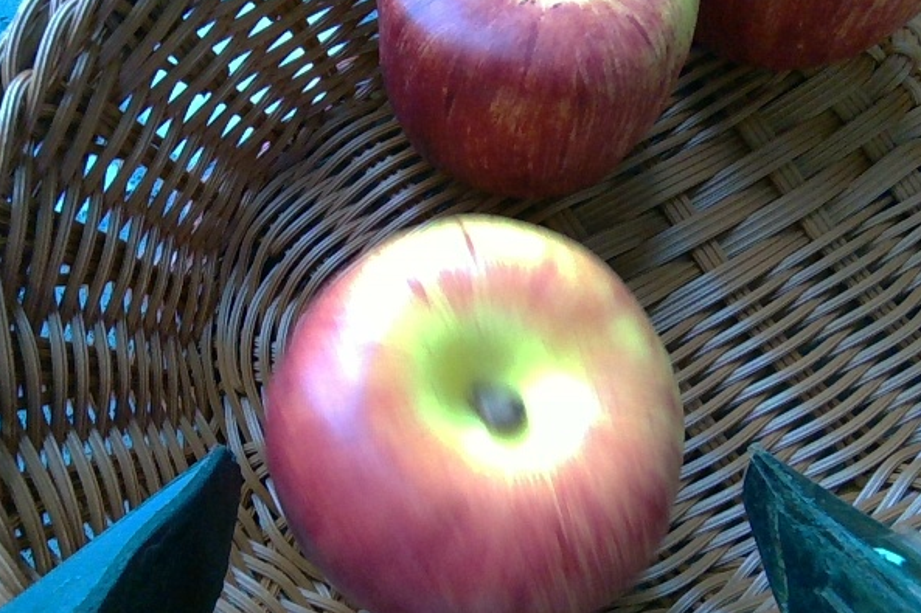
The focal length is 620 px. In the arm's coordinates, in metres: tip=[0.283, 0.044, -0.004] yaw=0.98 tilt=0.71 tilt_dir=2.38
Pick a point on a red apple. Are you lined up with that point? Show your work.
Red apple: at (472, 407)
Going straight down, the gripper lands at: (483, 468)
Gap right in the picture ≈ -0.004 m
Gap up in the picture ≈ 0.009 m
Picture right, in the arm's axes = (cos(yaw), sin(yaw)) = (cos(0.98), sin(0.98)) = (0.557, 0.830)
Picture up, in the arm's axes = (-sin(yaw), cos(yaw)) = (-0.830, 0.557)
Move = gap right × picture right + gap up × picture up = -0.004 × (0.557, 0.830) + 0.009 × (-0.830, 0.557) = (-0.010, 0.002) m
New position = tip + move = (0.283, 0.044) + (-0.010, 0.002) = (0.273, 0.046) m
Distance to move = √((-0.010)² + 0.002²) = 0.010 m
Lined up (within 0.02 m)? 0.010 < 0.02, so yes
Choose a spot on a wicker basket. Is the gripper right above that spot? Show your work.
Wicker basket: at (176, 148)
Going straight down, the gripper lands at: (483, 468)
Gap right in the picture ≈ -0.066 m
Gap up in the picture ≈ 0.076 m
Picture right, in the arm's axes = (cos(yaw), sin(yaw)) = (cos(0.98), sin(0.98)) = (0.557, 0.830)
Picture up, in the arm's axes = (-sin(yaw), cos(yaw)) = (-0.830, 0.557)
Move = gap right × picture right + gap up × picture up = -0.066 × (0.557, 0.830) + 0.076 × (-0.830, 0.557) = (-0.100, -0.012) m
New position = tip + move = (0.283, 0.044) + (-0.100, -0.012) = (0.183, 0.032) m
Distance to move = √((-0.100)² + (-0.012)²) = 0.101 m
Lined up (within 0.02 m)? 0.101 ≥ 0.02, so no
